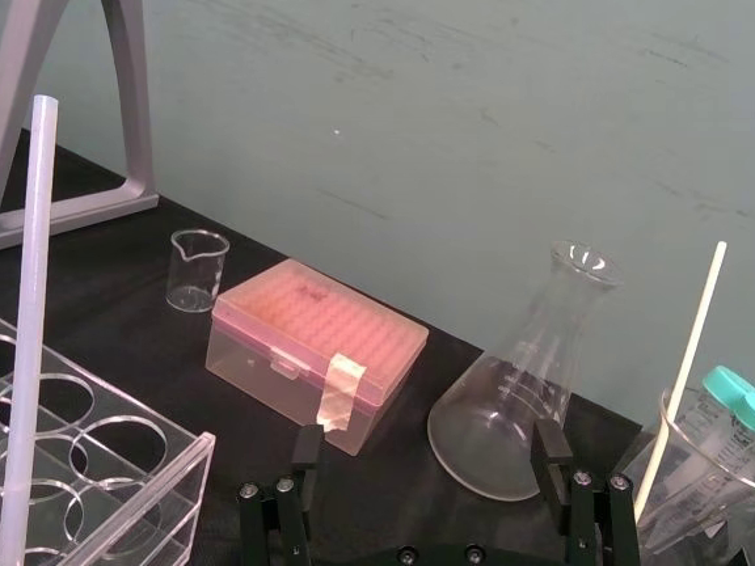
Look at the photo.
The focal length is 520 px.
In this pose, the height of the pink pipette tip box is two inches.
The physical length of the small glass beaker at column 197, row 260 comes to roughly two inches.
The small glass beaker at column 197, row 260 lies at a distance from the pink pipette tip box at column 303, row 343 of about four inches.
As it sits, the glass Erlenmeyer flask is six inches tall.
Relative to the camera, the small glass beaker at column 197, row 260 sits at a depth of fourteen inches.
